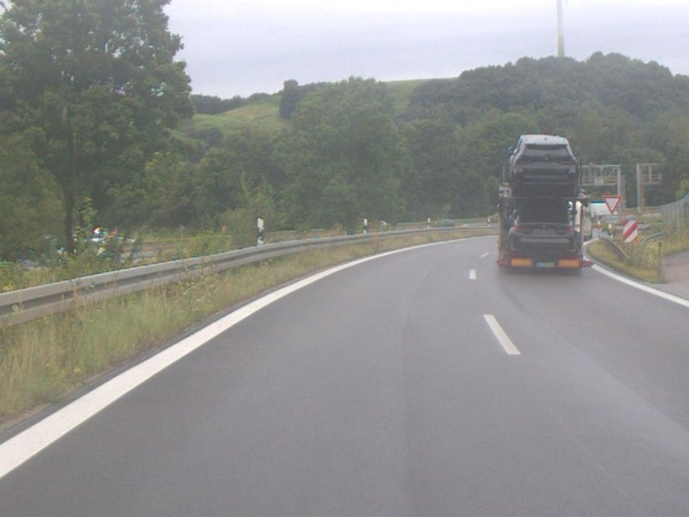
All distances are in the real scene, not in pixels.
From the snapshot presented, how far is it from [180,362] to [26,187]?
2512 inches

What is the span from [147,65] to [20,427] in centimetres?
2943

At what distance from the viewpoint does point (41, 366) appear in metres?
11.8

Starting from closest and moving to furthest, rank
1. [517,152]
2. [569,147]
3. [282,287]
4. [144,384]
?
1. [144,384]
2. [282,287]
3. [569,147]
4. [517,152]

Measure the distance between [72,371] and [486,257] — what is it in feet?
80.6

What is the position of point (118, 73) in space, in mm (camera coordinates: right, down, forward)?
(-6558, -5107, 38474)

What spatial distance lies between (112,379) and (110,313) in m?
2.47

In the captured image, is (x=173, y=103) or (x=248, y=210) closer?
(x=248, y=210)

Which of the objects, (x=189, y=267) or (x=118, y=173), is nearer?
(x=189, y=267)

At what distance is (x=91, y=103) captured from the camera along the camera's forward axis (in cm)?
3570

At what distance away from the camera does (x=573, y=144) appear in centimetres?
3514

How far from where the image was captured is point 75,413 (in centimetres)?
1013

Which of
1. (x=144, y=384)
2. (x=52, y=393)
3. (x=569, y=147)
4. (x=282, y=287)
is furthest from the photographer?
(x=569, y=147)

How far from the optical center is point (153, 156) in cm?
3700

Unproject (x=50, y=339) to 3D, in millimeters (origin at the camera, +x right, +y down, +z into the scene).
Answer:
(-2765, 726, 12565)

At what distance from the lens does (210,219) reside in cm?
2964

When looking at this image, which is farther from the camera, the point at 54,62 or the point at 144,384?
the point at 54,62

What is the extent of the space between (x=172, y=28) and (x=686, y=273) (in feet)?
53.1

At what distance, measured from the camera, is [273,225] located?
107ft

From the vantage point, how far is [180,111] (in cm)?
3931

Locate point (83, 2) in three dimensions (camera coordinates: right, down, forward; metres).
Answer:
(-6.98, -6.52, 35.42)

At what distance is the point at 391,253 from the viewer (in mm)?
52189

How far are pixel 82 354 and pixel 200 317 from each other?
6099 millimetres
